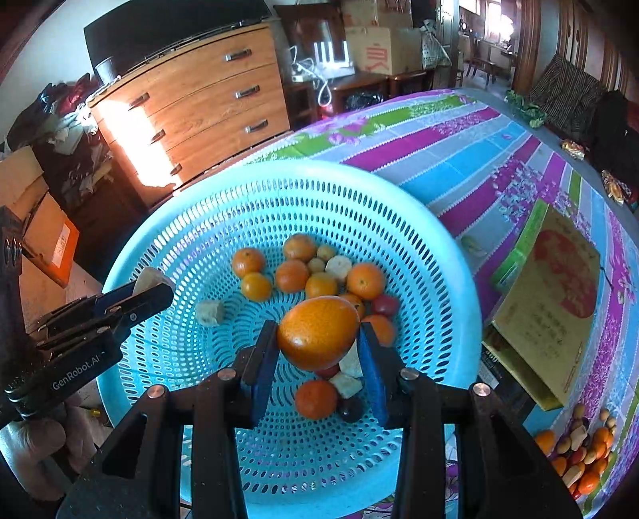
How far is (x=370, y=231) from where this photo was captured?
0.910ft

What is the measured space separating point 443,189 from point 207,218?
1.245ft

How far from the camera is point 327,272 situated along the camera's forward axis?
28.6 centimetres

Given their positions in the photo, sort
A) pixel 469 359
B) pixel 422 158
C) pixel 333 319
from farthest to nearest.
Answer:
pixel 422 158 → pixel 469 359 → pixel 333 319

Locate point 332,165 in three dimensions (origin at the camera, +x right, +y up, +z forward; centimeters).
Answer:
(1.4, 11.5, 26.7)

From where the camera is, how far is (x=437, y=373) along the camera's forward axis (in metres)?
0.159

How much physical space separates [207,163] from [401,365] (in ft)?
3.617

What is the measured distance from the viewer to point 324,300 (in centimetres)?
11.0

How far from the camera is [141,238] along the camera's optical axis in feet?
0.699

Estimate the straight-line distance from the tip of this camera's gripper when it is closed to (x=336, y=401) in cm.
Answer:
11.3

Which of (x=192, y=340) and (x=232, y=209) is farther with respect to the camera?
(x=232, y=209)

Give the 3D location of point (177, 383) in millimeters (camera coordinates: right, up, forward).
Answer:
(-152, -127, 207)

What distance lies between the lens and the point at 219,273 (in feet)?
1.000

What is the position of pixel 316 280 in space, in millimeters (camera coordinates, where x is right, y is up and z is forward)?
(-5, -17, 267)

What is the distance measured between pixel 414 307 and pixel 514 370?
0.121 meters

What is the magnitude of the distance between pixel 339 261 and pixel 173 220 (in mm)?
203

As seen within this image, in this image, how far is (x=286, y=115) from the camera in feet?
3.240

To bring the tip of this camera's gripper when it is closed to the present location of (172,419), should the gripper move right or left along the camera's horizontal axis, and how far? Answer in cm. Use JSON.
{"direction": "left", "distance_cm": 4.9}

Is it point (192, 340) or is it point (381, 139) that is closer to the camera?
point (192, 340)

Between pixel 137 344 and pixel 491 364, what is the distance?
341 mm

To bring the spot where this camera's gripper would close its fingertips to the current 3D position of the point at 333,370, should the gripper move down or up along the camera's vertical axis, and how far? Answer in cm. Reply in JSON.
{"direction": "down", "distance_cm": 6.5}

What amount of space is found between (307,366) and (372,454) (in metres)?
0.101

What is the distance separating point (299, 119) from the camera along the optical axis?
44.43 inches

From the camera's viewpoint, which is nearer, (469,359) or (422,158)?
(469,359)

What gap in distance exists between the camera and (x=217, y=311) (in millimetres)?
251

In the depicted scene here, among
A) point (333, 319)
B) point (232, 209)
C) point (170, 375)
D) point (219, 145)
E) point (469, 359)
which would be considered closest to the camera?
point (333, 319)

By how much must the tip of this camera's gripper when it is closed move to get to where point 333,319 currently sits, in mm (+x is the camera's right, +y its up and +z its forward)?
(4, 13, -26)
